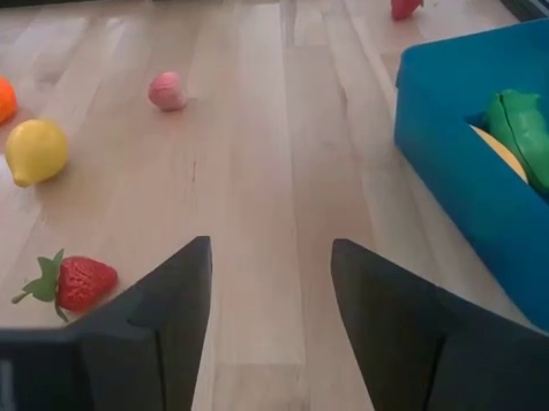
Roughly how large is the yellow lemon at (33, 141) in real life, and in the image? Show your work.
Real span ≈ 4.6 cm
Edges: (26, 121), (46, 179)
Span in the image = √((46 - 26)² + (179 - 121)²) = 61 px
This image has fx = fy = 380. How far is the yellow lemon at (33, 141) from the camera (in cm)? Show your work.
Distance = focal length × real span / span in the image = 380 × 4.6 / 61 = 28.7 cm
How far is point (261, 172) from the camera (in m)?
0.28
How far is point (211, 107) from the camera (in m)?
0.34
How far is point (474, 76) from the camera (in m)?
0.27
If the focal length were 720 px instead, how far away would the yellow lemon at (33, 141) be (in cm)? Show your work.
Distance = focal length × real span / span in the image = 720 × 4.6 / 61 = 54.3 cm
